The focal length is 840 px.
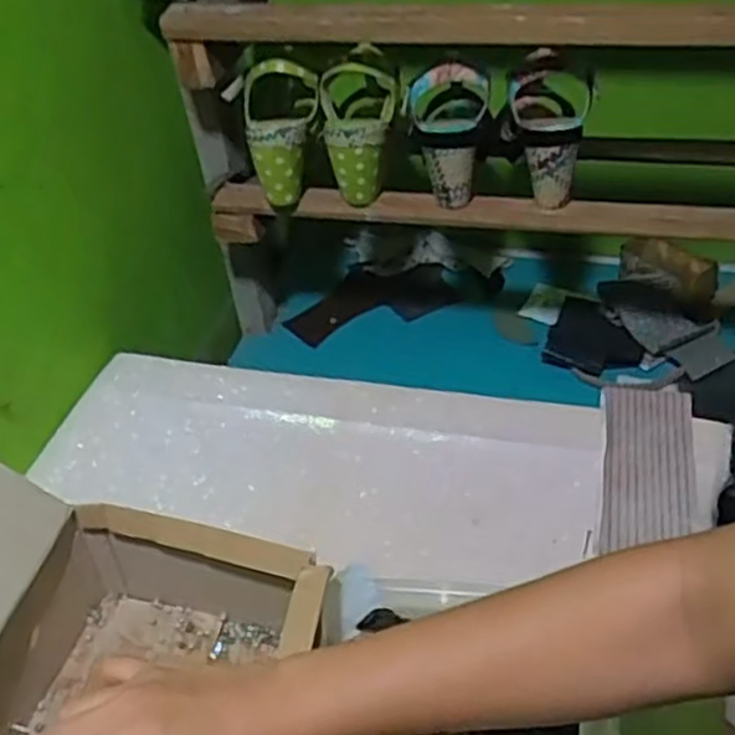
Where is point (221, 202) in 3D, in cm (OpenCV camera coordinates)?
(-16.4, -18.5, 94.9)

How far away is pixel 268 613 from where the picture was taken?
63.7cm

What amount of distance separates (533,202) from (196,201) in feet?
1.375

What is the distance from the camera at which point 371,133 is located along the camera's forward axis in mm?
842

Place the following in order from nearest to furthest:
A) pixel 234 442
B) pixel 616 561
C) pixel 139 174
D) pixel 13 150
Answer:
1. pixel 616 561
2. pixel 13 150
3. pixel 234 442
4. pixel 139 174

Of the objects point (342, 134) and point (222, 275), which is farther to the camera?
point (222, 275)

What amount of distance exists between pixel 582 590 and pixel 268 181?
0.609m

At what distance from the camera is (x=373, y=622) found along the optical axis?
599 mm

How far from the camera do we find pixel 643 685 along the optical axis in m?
0.368

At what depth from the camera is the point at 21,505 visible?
59.5 centimetres

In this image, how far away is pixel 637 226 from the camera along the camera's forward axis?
2.790 ft

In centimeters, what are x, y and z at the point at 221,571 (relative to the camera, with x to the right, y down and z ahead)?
(-10.5, 14.8, 61.1)

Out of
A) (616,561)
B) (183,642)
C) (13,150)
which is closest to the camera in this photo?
(616,561)

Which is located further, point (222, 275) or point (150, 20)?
point (222, 275)

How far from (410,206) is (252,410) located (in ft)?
0.883

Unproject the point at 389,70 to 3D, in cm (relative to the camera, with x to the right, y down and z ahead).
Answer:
(2.2, -30.1, 85.0)

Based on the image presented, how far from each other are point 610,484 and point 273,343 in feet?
1.739

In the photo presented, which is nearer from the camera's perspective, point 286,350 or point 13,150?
point 13,150

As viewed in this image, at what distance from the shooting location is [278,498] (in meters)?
0.750

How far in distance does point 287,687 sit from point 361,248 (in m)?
0.927

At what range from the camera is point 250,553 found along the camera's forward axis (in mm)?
583

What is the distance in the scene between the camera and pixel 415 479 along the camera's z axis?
0.744 meters

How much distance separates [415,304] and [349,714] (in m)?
0.824
